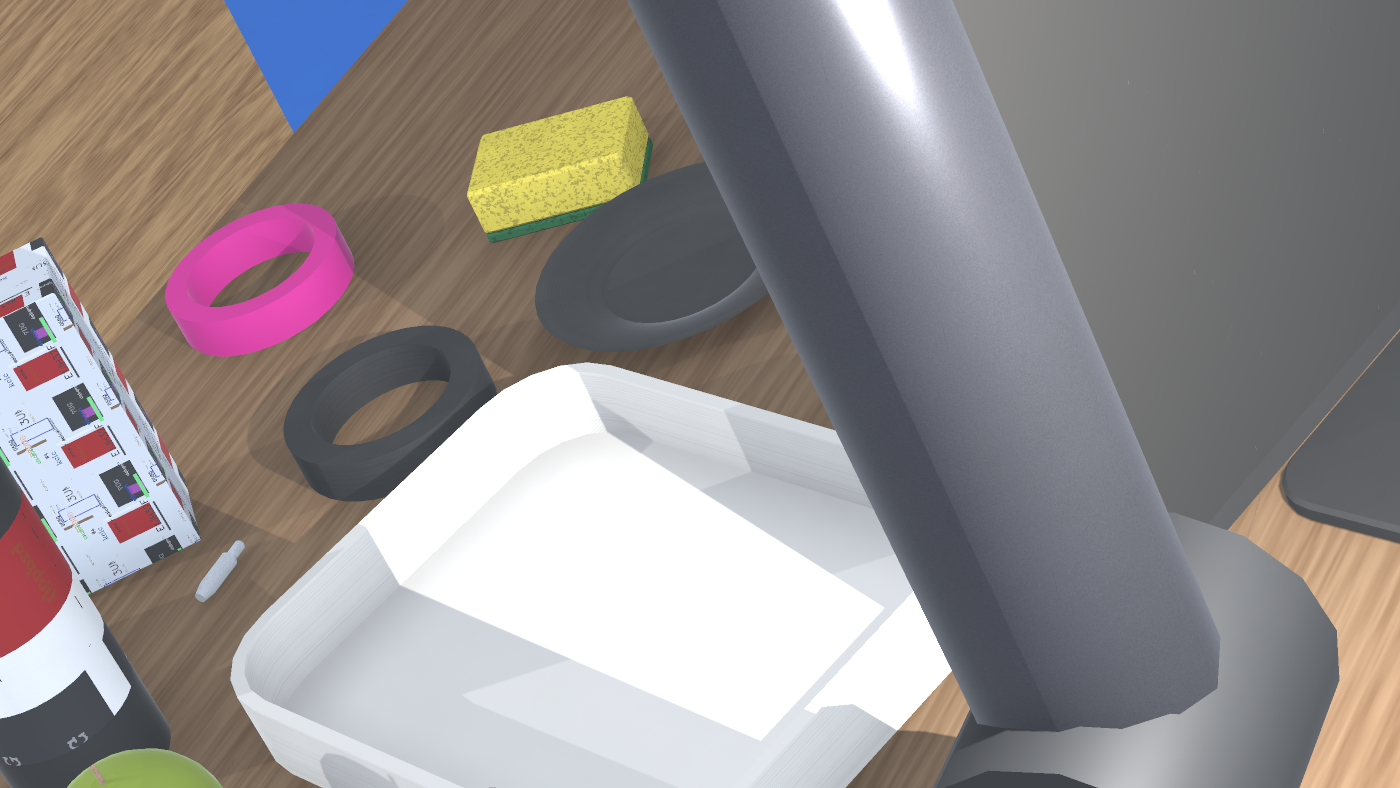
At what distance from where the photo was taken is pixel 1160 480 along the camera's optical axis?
1.22m

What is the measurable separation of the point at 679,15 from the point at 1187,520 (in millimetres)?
292

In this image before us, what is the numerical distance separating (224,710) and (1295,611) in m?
0.64

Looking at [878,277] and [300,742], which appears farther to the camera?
[300,742]

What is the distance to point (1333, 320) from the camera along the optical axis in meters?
1.28

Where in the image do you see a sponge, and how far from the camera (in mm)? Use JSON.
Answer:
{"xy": [558, 168], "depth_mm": 1782}

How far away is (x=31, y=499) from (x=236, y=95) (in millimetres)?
1912

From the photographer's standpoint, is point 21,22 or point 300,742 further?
point 21,22

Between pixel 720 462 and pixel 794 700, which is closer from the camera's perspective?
pixel 794 700

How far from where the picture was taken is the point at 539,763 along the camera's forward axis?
57.55 inches

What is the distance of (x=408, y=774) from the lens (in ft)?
4.68

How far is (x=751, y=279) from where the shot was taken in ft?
5.52

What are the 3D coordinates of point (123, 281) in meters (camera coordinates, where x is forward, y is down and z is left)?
(3.405, -0.113, 0.577)

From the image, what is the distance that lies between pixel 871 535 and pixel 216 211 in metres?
2.11

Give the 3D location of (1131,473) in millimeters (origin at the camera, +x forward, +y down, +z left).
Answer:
(1015, 24, -129)

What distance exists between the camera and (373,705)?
1535 mm

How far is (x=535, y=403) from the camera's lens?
1627mm

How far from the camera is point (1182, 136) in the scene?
46.83 inches
